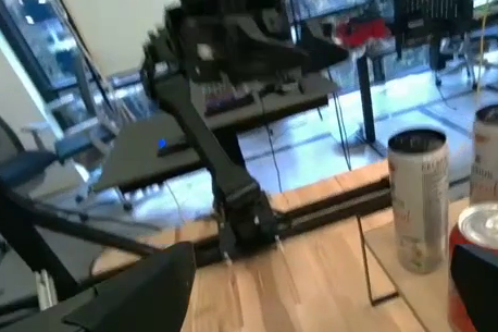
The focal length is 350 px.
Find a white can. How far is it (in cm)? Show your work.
Location: (416, 146)
Opposite edges: (393, 201), (446, 201)
Size in pixels = 446 - 393 = 53 px
Physical size ≈ 5.1 cm
Distance = focal length × physical size / size in pixels = 350 × 5.1 / 53 = 33.7 cm
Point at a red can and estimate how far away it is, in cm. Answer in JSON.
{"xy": [496, 228], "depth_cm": 26.8}
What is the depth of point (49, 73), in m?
3.198
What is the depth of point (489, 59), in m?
3.477
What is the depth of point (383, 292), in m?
0.572
